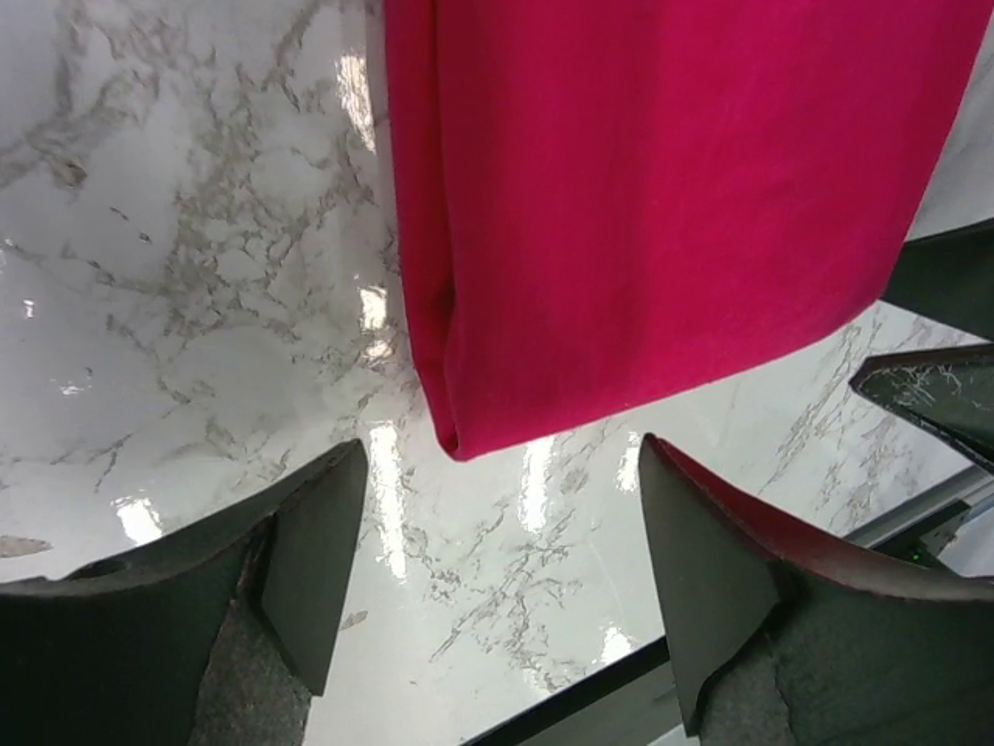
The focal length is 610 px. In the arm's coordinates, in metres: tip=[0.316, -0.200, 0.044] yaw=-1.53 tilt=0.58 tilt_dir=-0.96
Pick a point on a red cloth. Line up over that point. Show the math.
Red cloth: pixel (657, 193)
Where the gripper would land: (487, 437)
Error right in the image ≈ 0.048 m
Error up in the image ≈ 0.054 m
Image right, in the arm's axes = (cos(yaw), sin(yaw)) = (cos(-1.53), sin(-1.53)) = (0.041, -0.999)
Image up, in the arm's axes = (-sin(yaw), cos(yaw)) = (0.999, 0.041)
Move = error right × image right + error up × image up = 0.048 × (0.041, -0.999) + 0.054 × (0.999, 0.041) = (0.056, -0.046) m
Goal = tip + move = (0.316, -0.200) + (0.056, -0.046) = (0.372, -0.246) m
Length of the move = √(0.056² + (-0.046)²) = 0.072 m
Lined up before moving (within 0.02 m)? 0.072 ≥ 0.02, so no
